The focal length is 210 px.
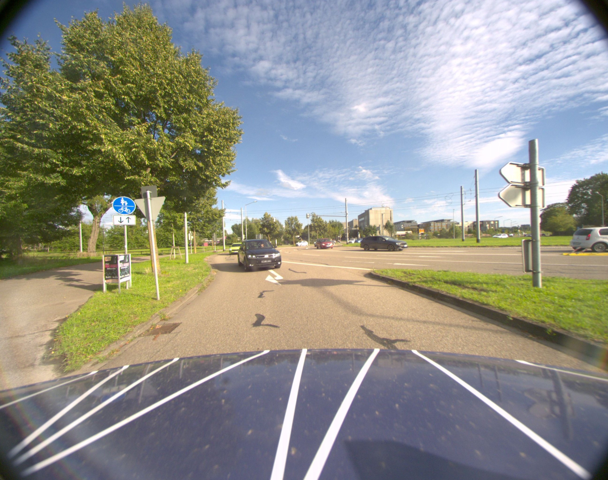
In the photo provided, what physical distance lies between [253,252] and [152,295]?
5.11m

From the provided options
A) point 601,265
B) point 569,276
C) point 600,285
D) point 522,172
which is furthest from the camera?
point 601,265

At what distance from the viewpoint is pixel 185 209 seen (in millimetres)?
13068

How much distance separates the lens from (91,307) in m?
5.61

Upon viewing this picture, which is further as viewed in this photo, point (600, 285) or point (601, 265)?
point (601, 265)

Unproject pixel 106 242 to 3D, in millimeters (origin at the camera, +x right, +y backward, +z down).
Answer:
(-54255, -58186, 56)

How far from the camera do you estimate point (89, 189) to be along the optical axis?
8.65m

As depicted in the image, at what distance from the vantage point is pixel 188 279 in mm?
8962

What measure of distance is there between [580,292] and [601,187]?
8862cm

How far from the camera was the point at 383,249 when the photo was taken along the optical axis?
19.9 meters

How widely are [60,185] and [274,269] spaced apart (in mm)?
8625

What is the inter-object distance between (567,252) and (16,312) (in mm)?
25327

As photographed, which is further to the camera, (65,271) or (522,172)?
(65,271)

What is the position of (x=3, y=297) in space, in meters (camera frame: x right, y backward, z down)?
(-10.25, -7.25, 1.85)

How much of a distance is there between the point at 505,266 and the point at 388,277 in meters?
6.65

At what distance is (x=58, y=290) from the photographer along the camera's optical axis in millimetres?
7997

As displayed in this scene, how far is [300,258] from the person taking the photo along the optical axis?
17.9 metres

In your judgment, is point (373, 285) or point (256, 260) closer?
point (373, 285)

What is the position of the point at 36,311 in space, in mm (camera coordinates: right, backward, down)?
(-7151, -5685, 1838)

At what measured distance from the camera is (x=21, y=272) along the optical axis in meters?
11.6

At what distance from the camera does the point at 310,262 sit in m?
14.7

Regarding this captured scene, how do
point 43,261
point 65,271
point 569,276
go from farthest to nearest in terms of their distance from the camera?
point 43,261 → point 65,271 → point 569,276

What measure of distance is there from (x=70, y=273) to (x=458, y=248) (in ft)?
91.4
